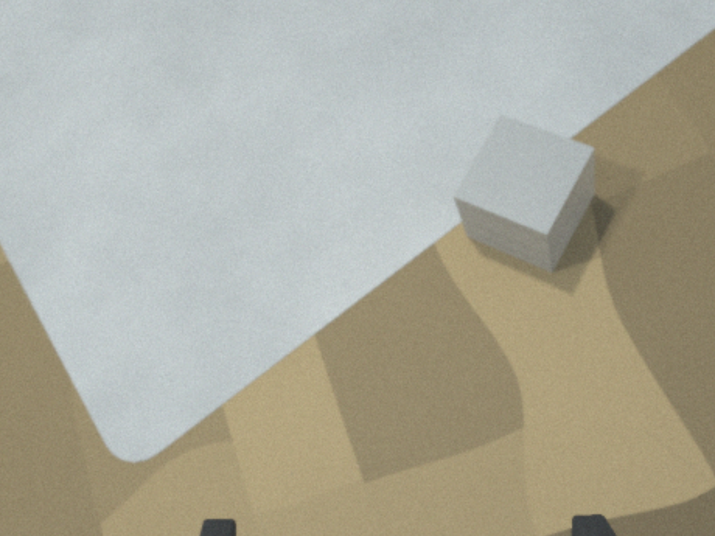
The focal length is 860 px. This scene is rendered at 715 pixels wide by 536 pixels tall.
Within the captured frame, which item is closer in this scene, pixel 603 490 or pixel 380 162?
pixel 603 490

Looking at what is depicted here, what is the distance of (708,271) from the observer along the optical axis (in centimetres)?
30.3

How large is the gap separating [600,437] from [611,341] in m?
0.034

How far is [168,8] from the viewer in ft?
1.354

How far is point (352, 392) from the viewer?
1.047 feet

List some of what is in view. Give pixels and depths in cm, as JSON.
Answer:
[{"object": "cube", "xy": [526, 191], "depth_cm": 29.3}]

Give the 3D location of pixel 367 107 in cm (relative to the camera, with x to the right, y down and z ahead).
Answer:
(0.4, -6.7, 36.3)

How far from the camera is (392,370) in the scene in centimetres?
31.8

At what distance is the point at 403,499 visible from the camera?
0.985 feet

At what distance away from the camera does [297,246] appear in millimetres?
347

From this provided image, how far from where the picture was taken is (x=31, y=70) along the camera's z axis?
421 mm

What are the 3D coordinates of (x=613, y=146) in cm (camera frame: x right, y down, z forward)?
(9.6, -4.6, 32.9)

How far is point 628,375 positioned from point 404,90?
147 mm

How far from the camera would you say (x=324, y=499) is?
0.307 meters

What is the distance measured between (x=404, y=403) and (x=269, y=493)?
59 millimetres

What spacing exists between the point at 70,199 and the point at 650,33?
0.255m

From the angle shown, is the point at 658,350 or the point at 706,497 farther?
the point at 658,350
